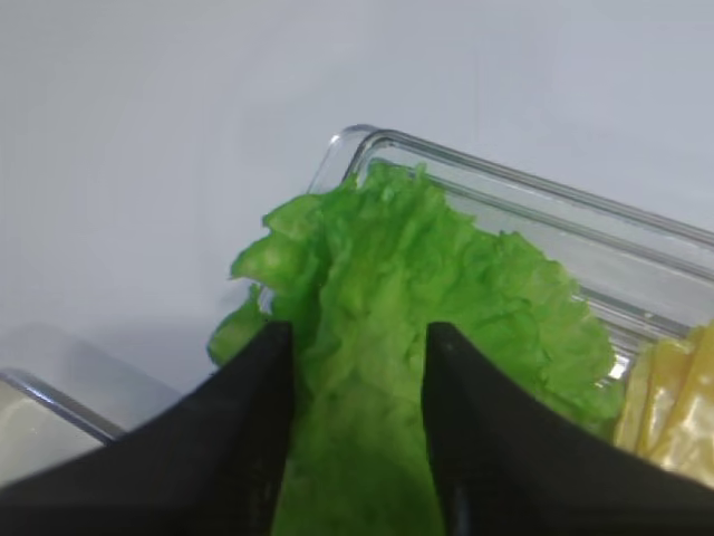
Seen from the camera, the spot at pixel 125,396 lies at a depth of 23.7 centimeters.
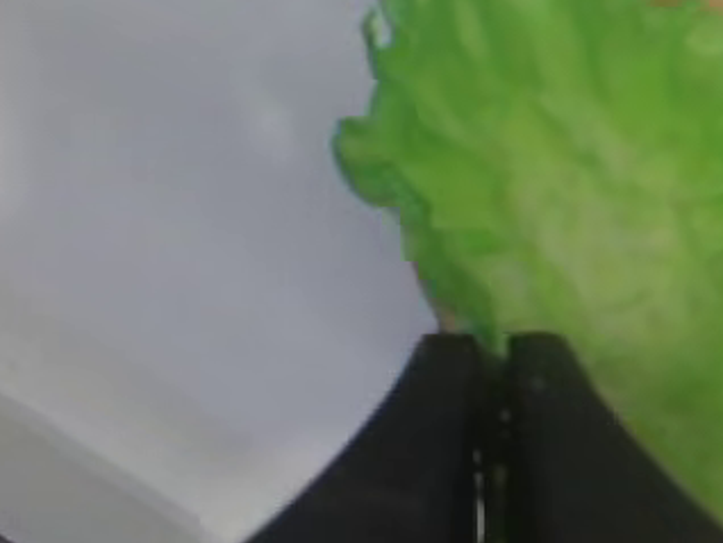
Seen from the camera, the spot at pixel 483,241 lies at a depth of 14.9 centimeters.
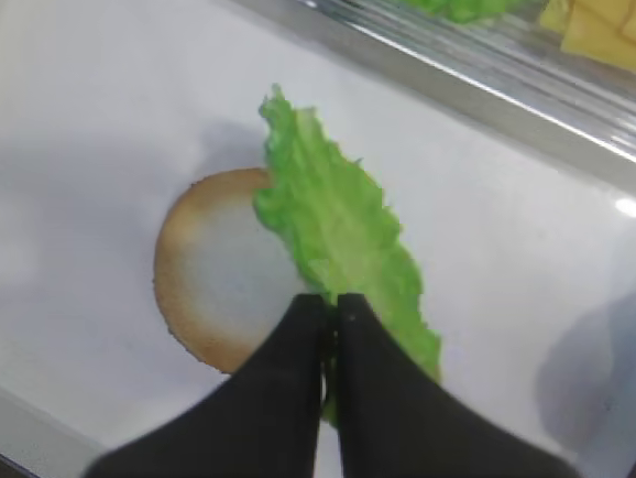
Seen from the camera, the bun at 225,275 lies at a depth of 24.9 centimeters.
